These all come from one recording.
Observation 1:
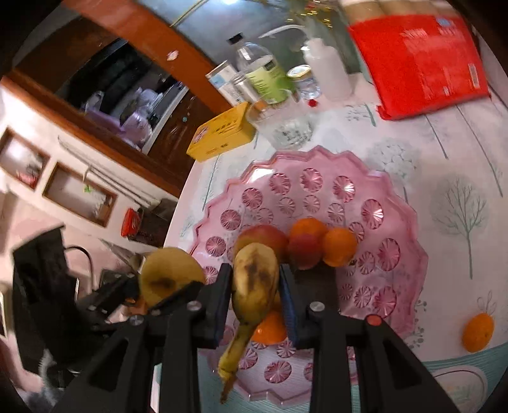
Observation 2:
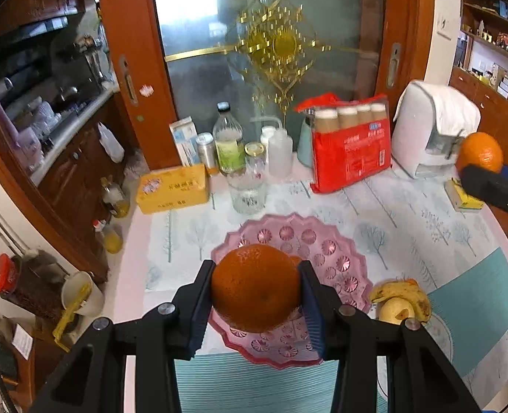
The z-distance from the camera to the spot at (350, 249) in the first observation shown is 16.4 centimeters.
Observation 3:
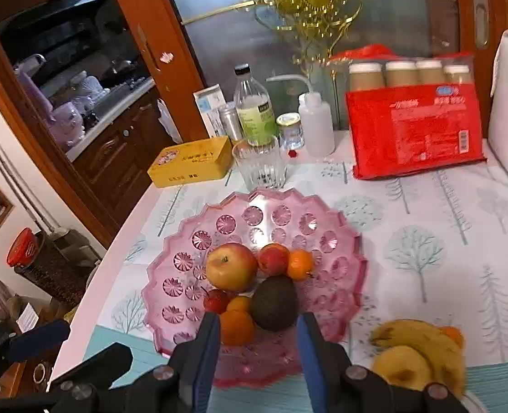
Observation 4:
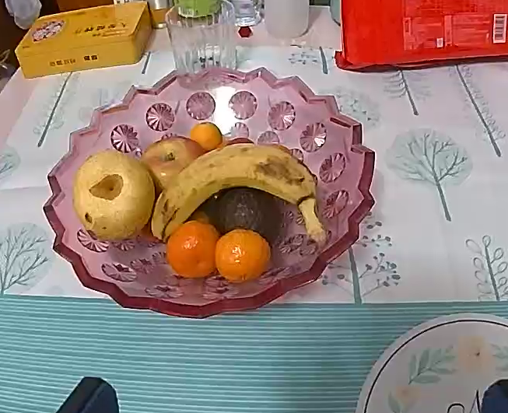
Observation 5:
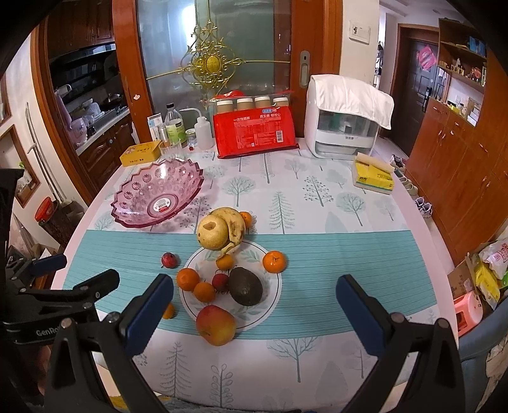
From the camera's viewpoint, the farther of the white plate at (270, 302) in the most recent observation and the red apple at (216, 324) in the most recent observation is the white plate.
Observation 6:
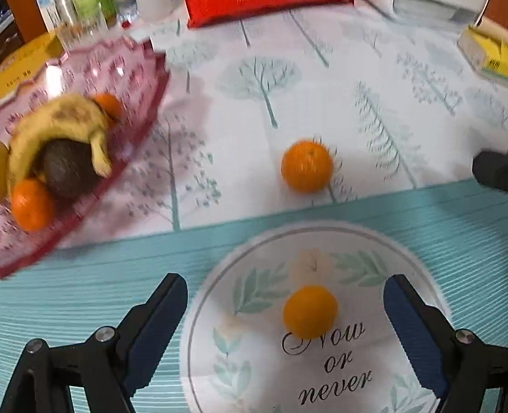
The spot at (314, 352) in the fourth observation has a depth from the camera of 35.7 centimeters.
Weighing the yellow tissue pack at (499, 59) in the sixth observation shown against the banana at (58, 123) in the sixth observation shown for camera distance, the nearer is the banana.
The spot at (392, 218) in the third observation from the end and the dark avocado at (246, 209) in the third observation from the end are 14.9 centimeters apart.
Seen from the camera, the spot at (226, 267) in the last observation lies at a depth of 19.8 centimeters.
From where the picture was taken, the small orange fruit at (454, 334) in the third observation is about 21.7 centimeters away.
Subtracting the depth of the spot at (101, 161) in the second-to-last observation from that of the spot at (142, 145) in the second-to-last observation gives -51.5 centimeters.
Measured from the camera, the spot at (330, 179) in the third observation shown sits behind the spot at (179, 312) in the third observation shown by 16.5 centimeters.
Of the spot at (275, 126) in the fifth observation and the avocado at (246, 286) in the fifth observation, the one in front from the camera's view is the avocado at (246, 286) in the fifth observation.
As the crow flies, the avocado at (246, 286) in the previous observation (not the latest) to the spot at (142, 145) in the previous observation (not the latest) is 74.2 centimeters.
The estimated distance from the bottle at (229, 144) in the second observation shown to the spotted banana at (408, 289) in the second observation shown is 49.4 centimeters.
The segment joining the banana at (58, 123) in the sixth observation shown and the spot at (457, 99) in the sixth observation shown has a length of 43.7 centimeters.
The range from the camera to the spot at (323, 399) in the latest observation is 15.1 centimeters.
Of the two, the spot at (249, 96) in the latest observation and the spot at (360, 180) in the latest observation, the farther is the spot at (249, 96) in the latest observation.
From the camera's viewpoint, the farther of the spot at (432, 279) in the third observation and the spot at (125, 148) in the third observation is the spot at (125, 148) in the third observation.
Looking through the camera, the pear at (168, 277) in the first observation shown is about 14.7 centimeters away.
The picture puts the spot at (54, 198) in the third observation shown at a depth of 111.4 centimeters.
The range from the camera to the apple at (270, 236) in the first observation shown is 20.8 centimeters.
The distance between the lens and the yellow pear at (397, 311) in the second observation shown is 29.5 centimeters.
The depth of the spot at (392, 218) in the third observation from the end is 43.6 centimeters.
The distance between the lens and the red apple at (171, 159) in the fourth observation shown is 41.7 centimeters.
